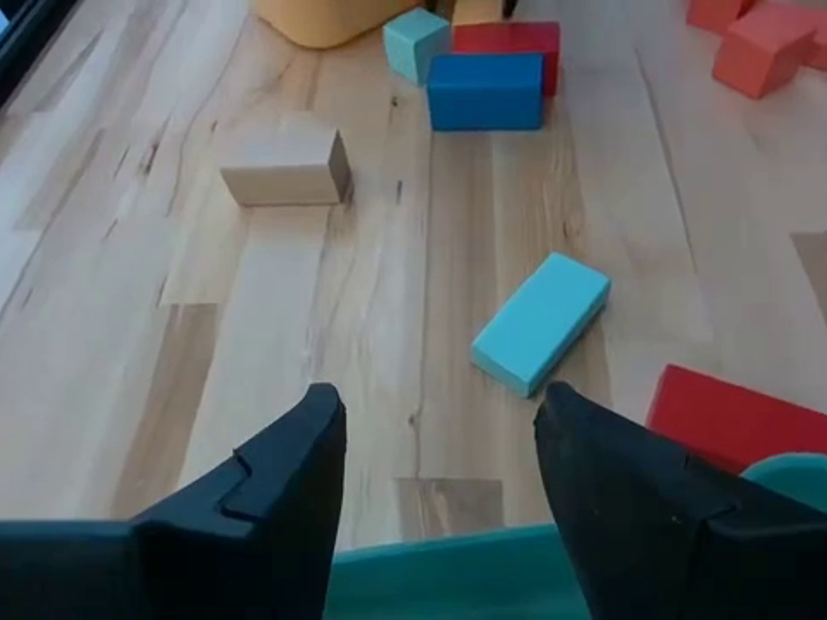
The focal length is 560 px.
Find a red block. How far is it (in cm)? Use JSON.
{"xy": [743, 422], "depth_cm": 19.3}
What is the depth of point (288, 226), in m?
0.299
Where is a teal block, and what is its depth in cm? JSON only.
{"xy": [541, 322], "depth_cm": 22.6}
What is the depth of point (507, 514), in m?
0.203
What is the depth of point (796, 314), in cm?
22.6
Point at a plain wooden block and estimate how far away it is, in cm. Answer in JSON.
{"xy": [290, 169], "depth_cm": 28.4}
